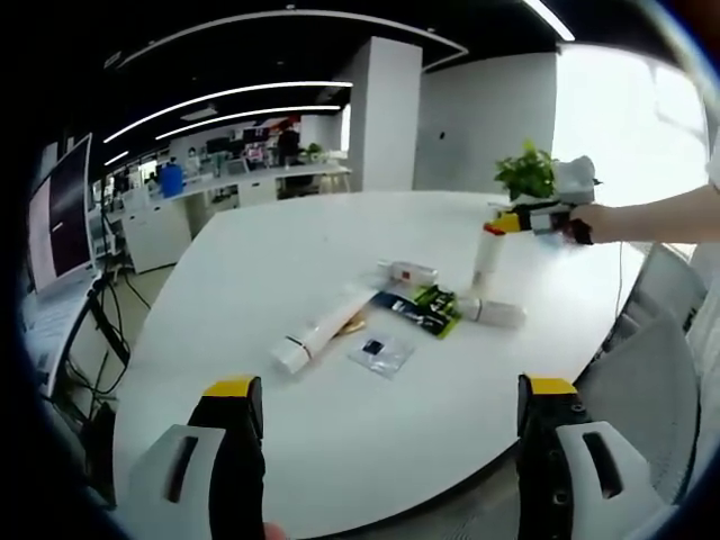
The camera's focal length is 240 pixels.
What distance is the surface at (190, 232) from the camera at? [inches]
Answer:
roughly 81 inches
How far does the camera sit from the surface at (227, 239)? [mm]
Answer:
roughly 606 millimetres
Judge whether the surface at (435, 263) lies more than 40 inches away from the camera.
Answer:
no
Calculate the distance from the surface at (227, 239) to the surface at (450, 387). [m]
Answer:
roughly 0.70 metres
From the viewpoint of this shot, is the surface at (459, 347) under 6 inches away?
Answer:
no
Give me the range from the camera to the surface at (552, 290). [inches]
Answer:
roughly 17 inches
